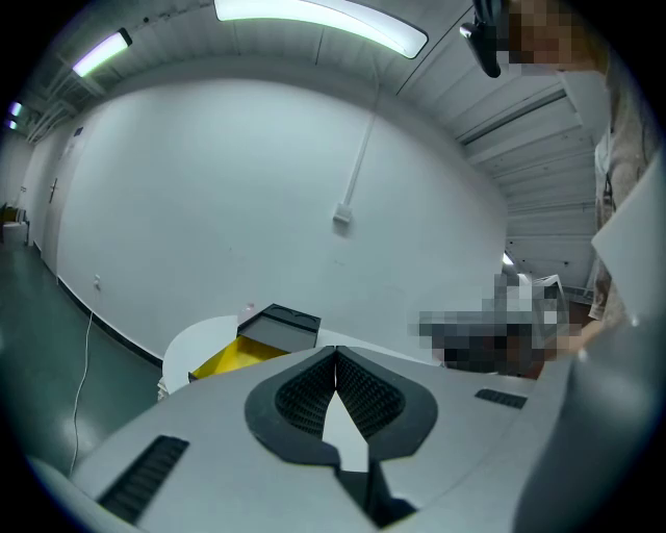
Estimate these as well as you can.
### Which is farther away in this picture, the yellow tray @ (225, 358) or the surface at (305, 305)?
surface at (305, 305)

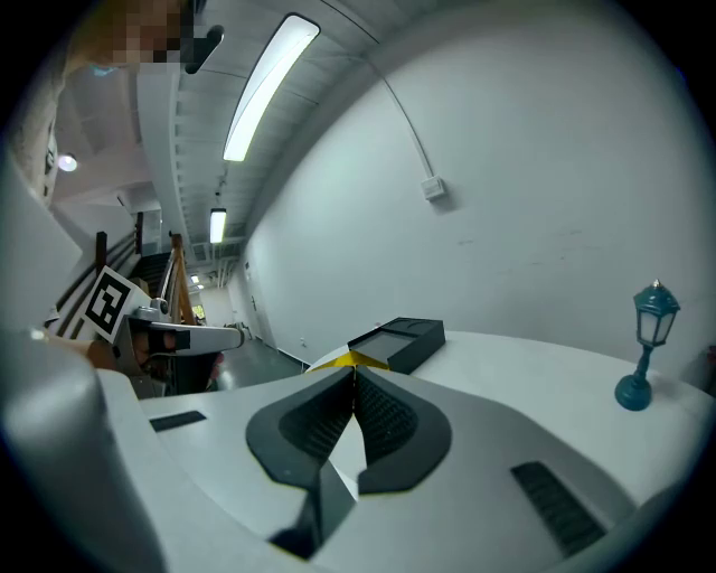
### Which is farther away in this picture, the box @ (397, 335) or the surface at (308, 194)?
surface at (308, 194)

